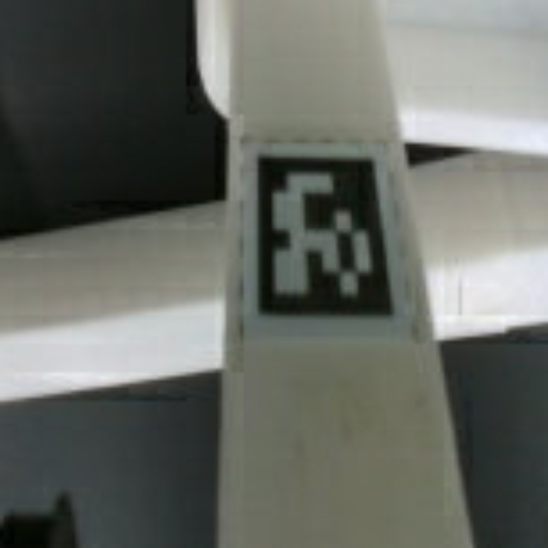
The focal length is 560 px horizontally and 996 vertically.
**Question:** What depth would a depth sensor at the camera report for the point at (69, 377)?
**Answer:** The distance from the camera to the point at (69, 377) is 0.214 m.

**Question:** What depth would a depth sensor at the camera report for the point at (216, 141)?
**Answer:** The distance from the camera to the point at (216, 141) is 0.204 m.

**Question:** What depth would a depth sensor at the camera report for the point at (420, 449)?
**Answer:** The distance from the camera to the point at (420, 449) is 0.074 m.

**Question:** What depth would a depth sensor at the camera report for the point at (327, 306)?
**Answer:** The distance from the camera to the point at (327, 306) is 0.083 m.

**Question:** What depth would a depth sensor at the camera report for the point at (342, 327)?
**Answer:** The distance from the camera to the point at (342, 327) is 0.081 m.

**Question:** What depth would a depth sensor at the camera report for the point at (195, 435)?
**Answer:** The distance from the camera to the point at (195, 435) is 0.275 m.

**Question:** I'd like the distance from the camera to the point at (37, 392).
**Answer:** In camera coordinates, the point at (37, 392) has a depth of 0.218 m.

**Question:** What's the distance between the point at (342, 327) and the point at (37, 392)?
**Answer:** The direct distance between the point at (342, 327) and the point at (37, 392) works out to 0.170 m.

